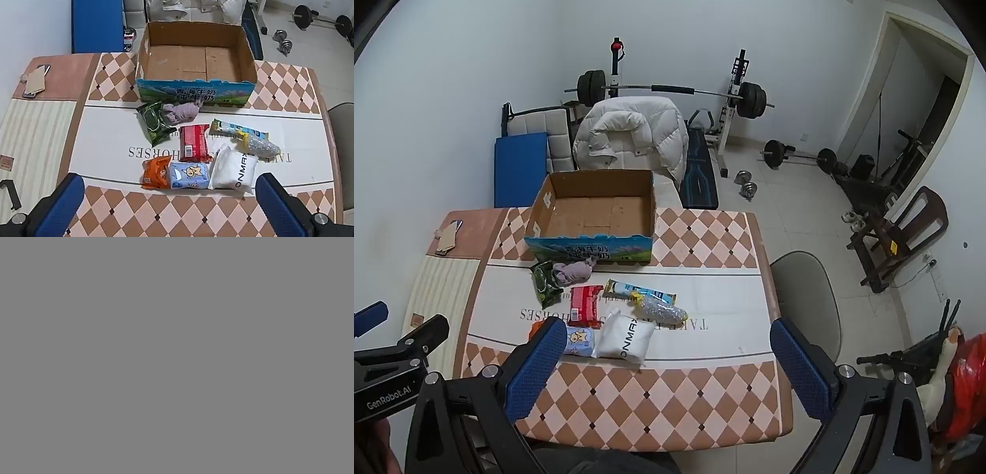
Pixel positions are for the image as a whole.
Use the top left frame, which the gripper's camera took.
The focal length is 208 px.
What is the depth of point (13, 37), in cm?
57.9
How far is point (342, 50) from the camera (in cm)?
177.9
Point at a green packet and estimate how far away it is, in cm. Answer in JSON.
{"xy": [154, 124], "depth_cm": 54.0}
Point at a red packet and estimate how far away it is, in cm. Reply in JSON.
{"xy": [194, 142], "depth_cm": 52.7}
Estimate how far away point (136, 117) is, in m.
0.59
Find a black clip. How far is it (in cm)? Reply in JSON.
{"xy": [14, 192], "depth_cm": 46.3}
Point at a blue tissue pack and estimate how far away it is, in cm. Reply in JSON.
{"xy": [189, 175], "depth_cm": 47.8}
